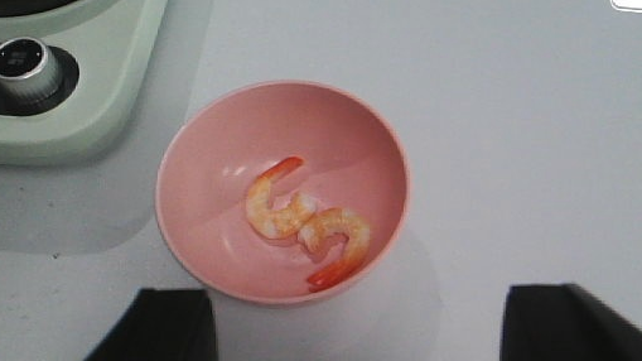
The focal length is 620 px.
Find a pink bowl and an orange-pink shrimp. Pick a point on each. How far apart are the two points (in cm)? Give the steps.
Pink bowl: pixel (257, 125), depth ≈ 37.3 cm
Orange-pink shrimp: pixel (283, 222), depth ≈ 36.9 cm
Gap across the image ≈ 6.0 cm
Depth gap = 37.3 - 36.9 = 0.4 cm
Straight-line distance = √(gap across the image² + depth gap²) = √(6.0² + 0.4²) = 6.0 cm
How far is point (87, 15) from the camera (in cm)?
38.8
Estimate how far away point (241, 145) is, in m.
0.374
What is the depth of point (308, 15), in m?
0.473
